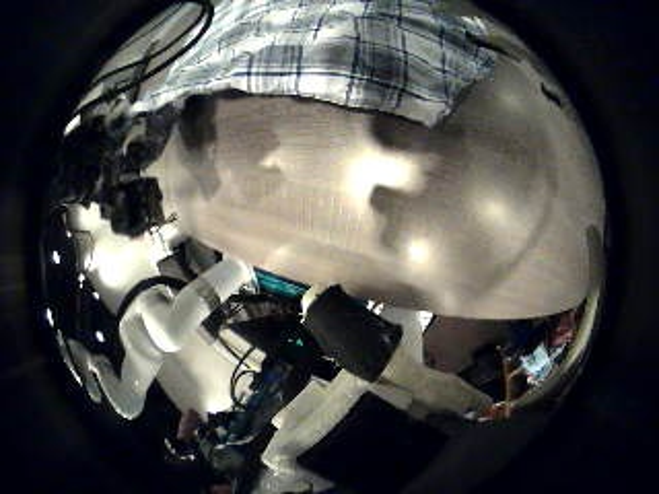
**Question:** Give me the range from the camera to pixel (244, 182).
**Answer:** 18 cm

**Question:** what's the real distance pixel (244, 182) to pixel (213, 280)
**Answer:** 29 cm

**Question:** Which is closer: pixel (340, 223), pixel (213, 280)?
**Answer:** Pixel (340, 223)

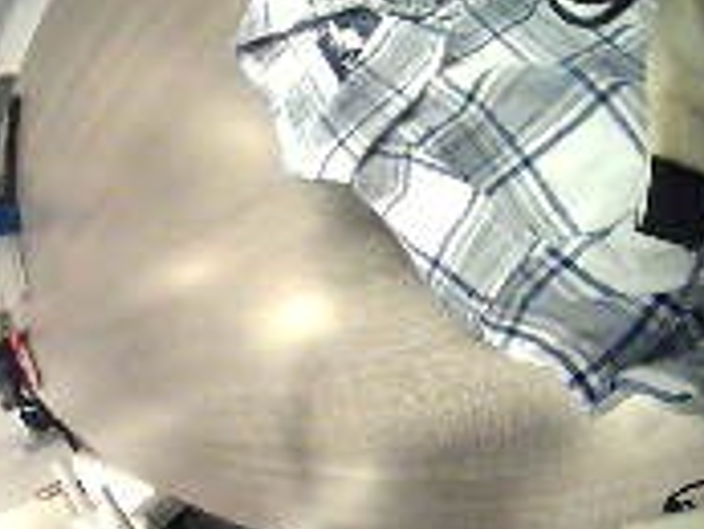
**Question:** Give me the range from the camera to the wooden table @ (189, 254).
**Answer:** 23 cm

**Question:** what's the real distance pixel (437, 425) to the wooden table @ (189, 254)
**Answer:** 22 cm

**Question:** Which is closer: pixel (551, 506), pixel (120, 425)?
**Answer:** Pixel (551, 506)

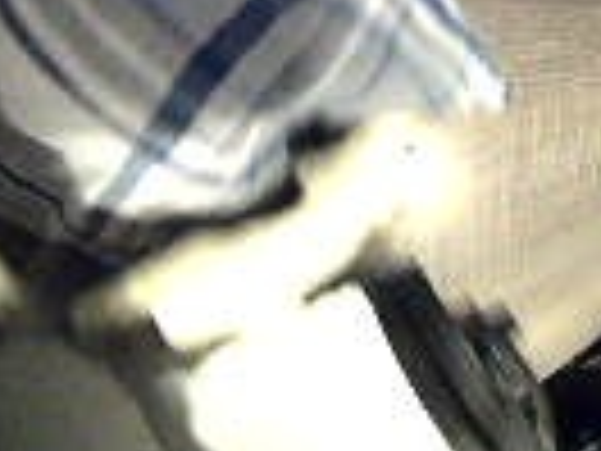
**Question:** Give me the range from the camera to pixel (585, 275).
**Answer:** 11 cm

**Question:** what's the real distance pixel (243, 66) to pixel (453, 129)
**Answer:** 4 cm

